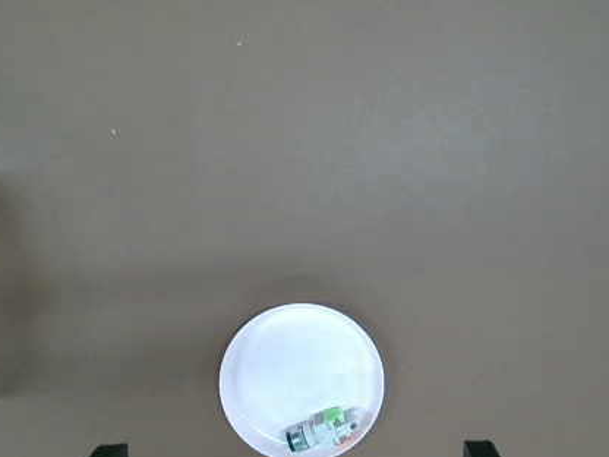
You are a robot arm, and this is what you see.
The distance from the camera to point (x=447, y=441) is 64 centimetres.
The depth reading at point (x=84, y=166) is 64 centimetres.
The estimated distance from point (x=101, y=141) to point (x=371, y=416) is 43 centimetres.
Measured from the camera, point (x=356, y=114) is 62 centimetres away.
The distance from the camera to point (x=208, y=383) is 65 centimetres.
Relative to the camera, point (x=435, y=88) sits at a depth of 62 centimetres.
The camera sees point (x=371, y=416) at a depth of 63 centimetres.
